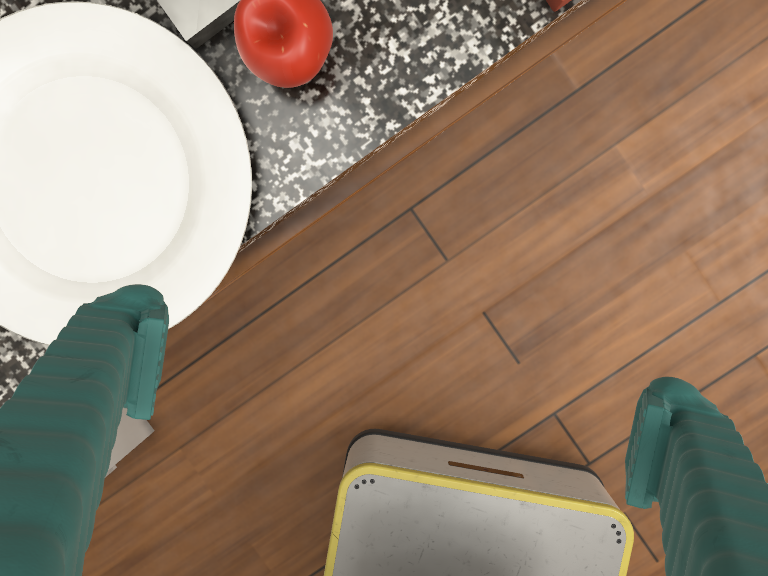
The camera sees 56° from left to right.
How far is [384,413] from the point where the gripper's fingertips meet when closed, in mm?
1235

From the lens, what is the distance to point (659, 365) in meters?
1.487

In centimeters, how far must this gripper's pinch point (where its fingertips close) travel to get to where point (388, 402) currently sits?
122.8

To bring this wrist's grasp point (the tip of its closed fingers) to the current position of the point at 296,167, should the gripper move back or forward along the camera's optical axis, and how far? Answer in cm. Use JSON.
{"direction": "forward", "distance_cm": 25.6}

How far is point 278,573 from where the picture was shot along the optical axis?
155.8 cm

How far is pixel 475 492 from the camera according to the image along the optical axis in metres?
1.237

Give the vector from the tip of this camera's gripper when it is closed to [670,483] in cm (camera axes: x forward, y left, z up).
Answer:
(-7.4, -8.4, -2.1)

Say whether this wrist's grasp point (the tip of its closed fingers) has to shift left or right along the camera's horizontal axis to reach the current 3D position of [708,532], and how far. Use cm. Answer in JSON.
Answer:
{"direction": "right", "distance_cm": 6.3}

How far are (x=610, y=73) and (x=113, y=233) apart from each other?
1.157m

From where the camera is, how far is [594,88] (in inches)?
56.51

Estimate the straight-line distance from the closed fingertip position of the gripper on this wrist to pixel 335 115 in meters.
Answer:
0.307

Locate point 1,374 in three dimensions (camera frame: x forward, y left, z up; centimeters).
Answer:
(58.0, 30.7, -6.9)

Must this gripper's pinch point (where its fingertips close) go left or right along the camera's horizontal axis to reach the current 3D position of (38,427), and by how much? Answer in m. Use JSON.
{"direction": "left", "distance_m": 0.075}

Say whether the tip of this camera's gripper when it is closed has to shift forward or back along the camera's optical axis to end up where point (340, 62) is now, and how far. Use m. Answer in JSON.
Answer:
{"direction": "forward", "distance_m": 0.247}

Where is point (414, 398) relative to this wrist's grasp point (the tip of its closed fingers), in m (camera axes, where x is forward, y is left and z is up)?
(1.209, -0.058, -0.190)

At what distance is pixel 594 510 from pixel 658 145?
72.2 centimetres

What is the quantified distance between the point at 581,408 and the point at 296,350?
0.605 m

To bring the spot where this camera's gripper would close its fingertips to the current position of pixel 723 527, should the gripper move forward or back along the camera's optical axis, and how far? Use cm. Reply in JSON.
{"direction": "back", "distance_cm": 14.7}

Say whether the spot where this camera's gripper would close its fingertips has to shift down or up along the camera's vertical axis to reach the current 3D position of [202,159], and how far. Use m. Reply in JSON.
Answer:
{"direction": "up", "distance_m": 0.137}

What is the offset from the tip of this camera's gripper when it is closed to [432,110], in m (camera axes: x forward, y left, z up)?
(0.267, -0.033, 0.180)
